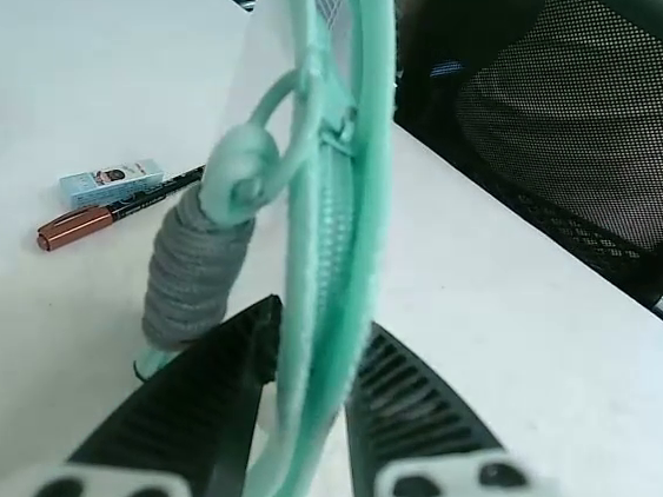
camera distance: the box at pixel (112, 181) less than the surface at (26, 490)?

No.

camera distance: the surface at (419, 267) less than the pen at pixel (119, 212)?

No.

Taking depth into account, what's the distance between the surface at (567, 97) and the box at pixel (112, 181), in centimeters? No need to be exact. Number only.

53

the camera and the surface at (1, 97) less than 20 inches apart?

Yes.

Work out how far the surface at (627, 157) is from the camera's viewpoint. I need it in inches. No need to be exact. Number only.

24

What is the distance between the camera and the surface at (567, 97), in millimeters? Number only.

622

